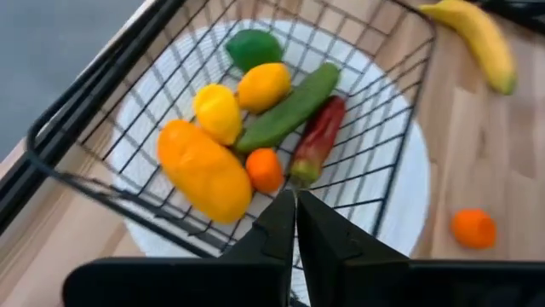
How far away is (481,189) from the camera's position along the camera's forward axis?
1.155 feet

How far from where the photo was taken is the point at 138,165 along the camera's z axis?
0.29 m

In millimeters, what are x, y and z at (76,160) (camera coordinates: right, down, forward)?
(-205, 5, 282)

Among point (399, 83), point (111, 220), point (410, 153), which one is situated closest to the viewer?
point (111, 220)

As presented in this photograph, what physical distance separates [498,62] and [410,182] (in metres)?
0.25

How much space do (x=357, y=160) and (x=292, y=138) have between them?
84 millimetres

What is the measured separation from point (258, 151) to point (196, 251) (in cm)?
13.0

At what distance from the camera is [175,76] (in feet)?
1.09

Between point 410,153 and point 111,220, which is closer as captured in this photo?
point 111,220

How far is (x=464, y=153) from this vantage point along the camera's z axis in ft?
1.21

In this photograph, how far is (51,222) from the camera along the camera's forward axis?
0.842ft

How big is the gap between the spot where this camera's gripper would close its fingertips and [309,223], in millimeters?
28

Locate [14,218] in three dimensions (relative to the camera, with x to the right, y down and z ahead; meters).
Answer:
(-0.240, 0.058, 0.252)

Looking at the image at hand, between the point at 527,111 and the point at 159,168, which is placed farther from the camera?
the point at 527,111

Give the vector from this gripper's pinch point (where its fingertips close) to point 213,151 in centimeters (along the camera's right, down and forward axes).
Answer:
(-6.6, -2.3, 14.1)

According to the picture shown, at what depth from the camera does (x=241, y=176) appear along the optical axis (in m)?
0.25

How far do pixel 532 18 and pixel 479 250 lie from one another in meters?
0.44

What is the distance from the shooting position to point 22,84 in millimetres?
1207

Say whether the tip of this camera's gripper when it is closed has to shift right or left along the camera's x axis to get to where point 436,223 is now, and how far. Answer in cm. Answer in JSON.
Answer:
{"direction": "right", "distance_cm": 18.1}

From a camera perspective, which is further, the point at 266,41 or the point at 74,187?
the point at 266,41

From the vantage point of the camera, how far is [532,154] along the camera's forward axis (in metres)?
0.39

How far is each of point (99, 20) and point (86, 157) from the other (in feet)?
4.85

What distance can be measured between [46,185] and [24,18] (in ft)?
5.26

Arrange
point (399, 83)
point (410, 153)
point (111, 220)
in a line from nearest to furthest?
point (111, 220)
point (410, 153)
point (399, 83)

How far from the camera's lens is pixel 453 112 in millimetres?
392

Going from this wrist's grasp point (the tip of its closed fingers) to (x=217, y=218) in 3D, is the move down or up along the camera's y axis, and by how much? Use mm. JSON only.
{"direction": "down", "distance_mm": 38}

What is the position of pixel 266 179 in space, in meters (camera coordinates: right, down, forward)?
(-0.007, 0.022, 0.264)
